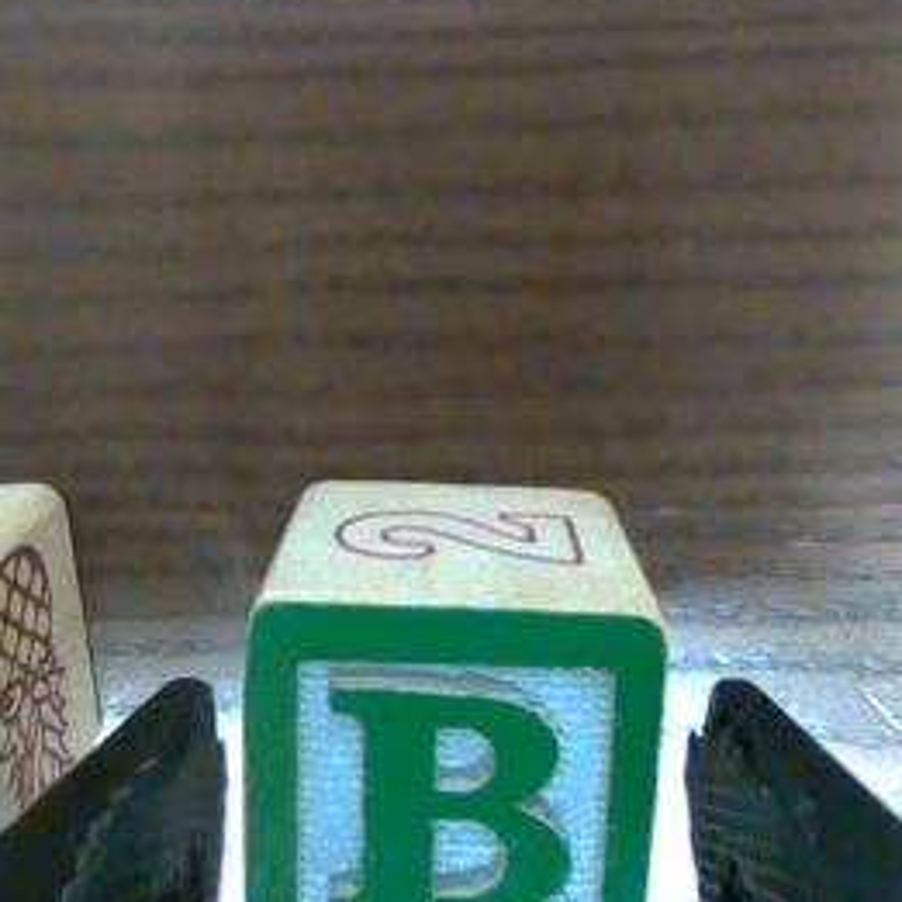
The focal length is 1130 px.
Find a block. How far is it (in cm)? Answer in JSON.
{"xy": [457, 654], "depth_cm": 8.0}
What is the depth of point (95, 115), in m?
0.103
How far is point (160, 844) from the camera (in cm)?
7.8
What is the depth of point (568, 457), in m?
0.109
